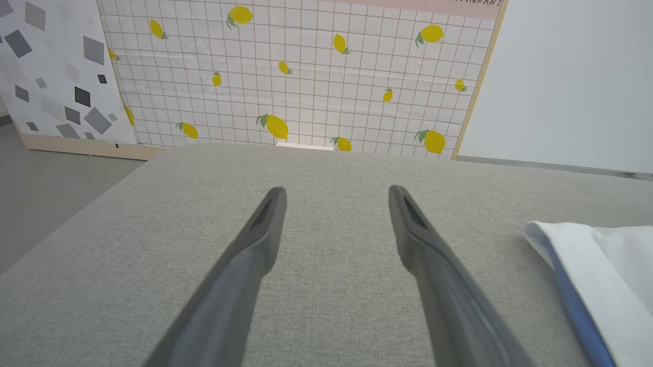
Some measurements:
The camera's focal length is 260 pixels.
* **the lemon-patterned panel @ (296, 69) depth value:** 84.5 centimeters.
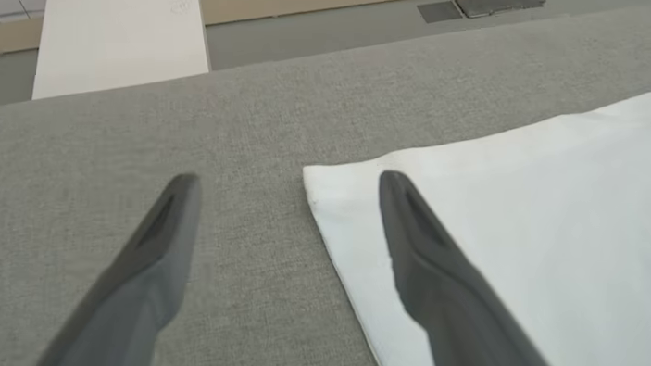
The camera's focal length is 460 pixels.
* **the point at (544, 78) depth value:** 27.7 centimeters.
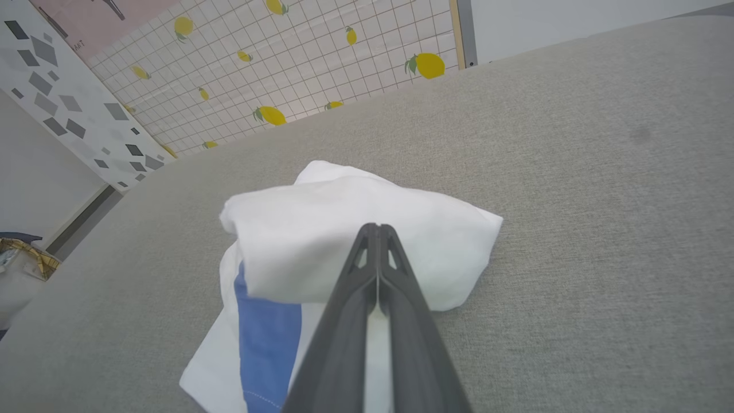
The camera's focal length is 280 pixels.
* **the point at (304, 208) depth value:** 11.4 centimeters.
